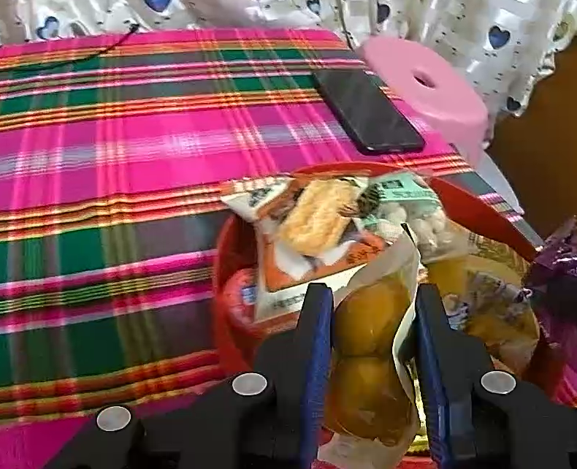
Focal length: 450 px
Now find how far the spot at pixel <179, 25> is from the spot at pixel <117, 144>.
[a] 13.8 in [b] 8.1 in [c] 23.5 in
a

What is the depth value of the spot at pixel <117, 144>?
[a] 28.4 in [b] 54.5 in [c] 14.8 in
c

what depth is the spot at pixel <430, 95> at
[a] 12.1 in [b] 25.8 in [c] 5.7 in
b

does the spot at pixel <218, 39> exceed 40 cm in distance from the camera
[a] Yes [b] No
a

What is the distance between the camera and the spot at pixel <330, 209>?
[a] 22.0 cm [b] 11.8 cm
a

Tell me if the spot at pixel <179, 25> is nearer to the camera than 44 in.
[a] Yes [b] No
a

